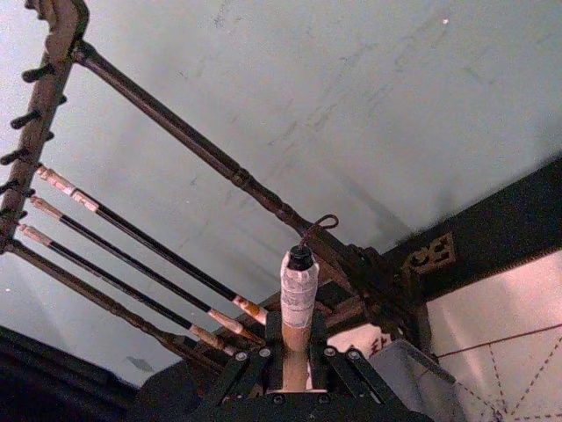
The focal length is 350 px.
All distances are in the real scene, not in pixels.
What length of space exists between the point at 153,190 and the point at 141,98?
0.231 m

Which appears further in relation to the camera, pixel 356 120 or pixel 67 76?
pixel 356 120

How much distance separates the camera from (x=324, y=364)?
14.6cm

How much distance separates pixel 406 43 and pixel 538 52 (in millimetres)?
94

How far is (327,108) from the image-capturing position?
1.025 feet

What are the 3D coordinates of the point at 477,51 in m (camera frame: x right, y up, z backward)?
(0.150, 0.121, -0.259)

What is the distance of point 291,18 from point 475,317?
27.2 cm

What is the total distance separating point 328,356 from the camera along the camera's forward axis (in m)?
0.146

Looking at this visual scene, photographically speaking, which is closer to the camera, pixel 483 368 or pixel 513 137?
pixel 483 368

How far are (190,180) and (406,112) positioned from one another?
0.802ft

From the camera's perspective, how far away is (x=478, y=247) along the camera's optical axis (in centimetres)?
30.3

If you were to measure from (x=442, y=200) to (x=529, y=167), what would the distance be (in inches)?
3.07

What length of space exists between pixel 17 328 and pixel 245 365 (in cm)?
95.9

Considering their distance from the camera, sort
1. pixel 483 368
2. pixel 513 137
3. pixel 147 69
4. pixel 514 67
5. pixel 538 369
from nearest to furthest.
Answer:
1. pixel 538 369
2. pixel 483 368
3. pixel 514 67
4. pixel 513 137
5. pixel 147 69

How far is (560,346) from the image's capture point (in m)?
0.208

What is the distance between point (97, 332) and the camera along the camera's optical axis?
760 mm

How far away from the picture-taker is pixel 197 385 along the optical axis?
0.398 m

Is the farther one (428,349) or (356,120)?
(356,120)

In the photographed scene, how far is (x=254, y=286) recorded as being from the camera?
521mm

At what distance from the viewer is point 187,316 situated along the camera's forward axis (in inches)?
24.55

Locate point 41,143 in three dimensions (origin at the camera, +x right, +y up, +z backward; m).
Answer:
(-0.179, 0.051, -0.258)

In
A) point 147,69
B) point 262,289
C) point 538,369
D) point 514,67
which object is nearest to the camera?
point 538,369

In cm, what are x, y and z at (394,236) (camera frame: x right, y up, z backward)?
(13.3, -2.9, -39.8)
